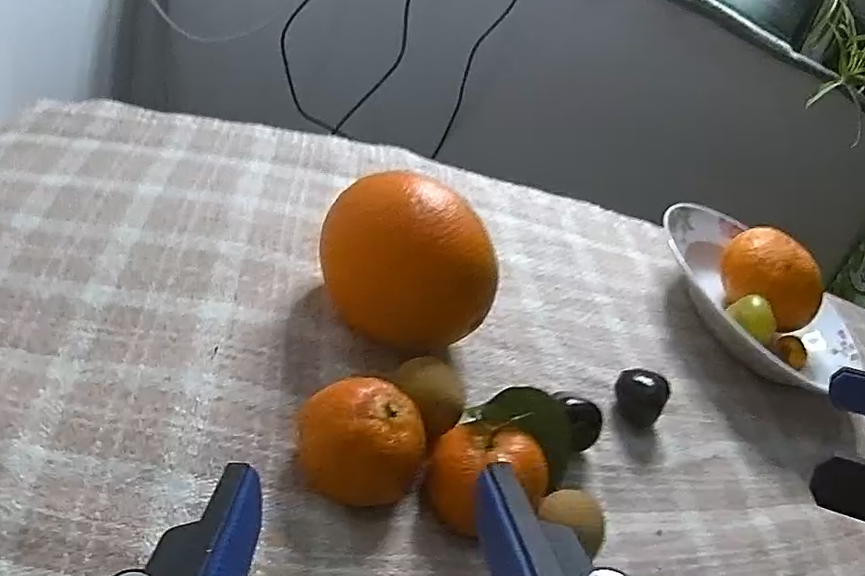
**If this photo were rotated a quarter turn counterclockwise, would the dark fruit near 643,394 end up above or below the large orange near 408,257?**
Above

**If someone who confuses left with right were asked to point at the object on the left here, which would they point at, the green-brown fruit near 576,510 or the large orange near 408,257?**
The green-brown fruit

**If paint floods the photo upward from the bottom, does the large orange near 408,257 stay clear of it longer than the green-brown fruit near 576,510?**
Yes

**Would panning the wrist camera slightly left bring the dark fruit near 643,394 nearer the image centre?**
No

